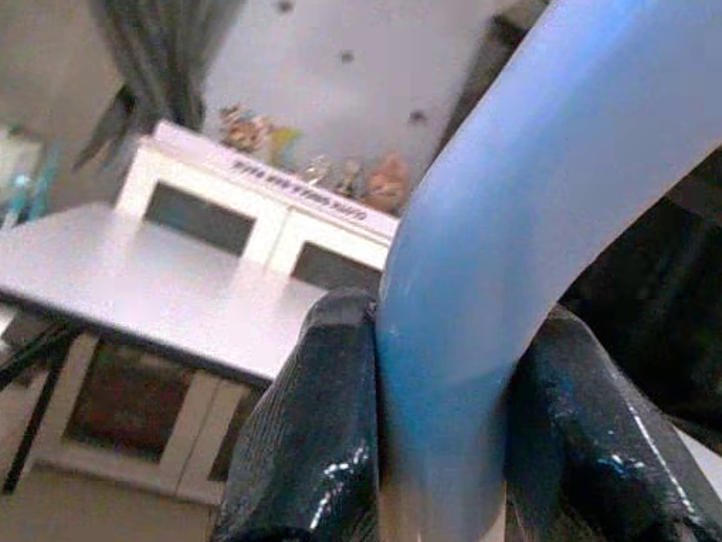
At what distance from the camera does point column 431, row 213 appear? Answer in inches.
2.6 inches
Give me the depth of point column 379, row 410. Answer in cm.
7.6 centimetres
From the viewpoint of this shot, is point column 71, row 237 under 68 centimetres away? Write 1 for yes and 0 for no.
0
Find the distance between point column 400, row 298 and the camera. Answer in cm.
6.9 centimetres
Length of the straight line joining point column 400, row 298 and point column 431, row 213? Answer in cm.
1.1 centimetres
